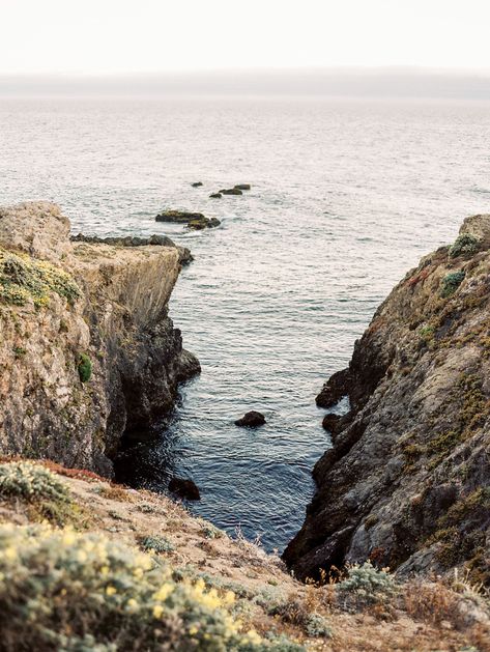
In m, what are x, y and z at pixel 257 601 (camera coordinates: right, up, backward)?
(0.35, -7.66, -15.94)

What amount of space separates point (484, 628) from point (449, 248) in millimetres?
38555

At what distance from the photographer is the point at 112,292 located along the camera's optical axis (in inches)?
1951

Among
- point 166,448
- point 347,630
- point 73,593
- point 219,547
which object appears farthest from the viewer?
point 166,448

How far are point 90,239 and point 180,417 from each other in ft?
119

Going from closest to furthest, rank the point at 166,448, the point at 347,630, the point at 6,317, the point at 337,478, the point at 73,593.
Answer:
the point at 73,593, the point at 347,630, the point at 6,317, the point at 337,478, the point at 166,448

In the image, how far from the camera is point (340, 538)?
97.0 ft

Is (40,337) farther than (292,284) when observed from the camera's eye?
No

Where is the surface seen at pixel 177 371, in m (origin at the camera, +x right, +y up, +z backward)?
(-6.61, -4.48, -56.31)

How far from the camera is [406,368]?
38.0 m

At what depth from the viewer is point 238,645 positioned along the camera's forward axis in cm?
1033

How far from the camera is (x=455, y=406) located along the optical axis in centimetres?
2927

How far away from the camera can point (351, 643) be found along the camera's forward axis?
45.7 feet

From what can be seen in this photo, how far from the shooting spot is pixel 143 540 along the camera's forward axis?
18.7 metres

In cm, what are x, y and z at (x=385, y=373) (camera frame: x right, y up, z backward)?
(1047, -354, -4262)

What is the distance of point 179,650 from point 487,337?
1067 inches

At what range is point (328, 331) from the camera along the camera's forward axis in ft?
216

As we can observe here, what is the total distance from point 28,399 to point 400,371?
23445 mm

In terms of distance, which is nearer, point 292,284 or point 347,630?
point 347,630

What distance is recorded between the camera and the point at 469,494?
76.6ft

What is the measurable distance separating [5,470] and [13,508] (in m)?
1.53

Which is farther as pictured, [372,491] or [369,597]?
[372,491]

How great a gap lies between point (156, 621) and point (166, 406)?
43.8 metres
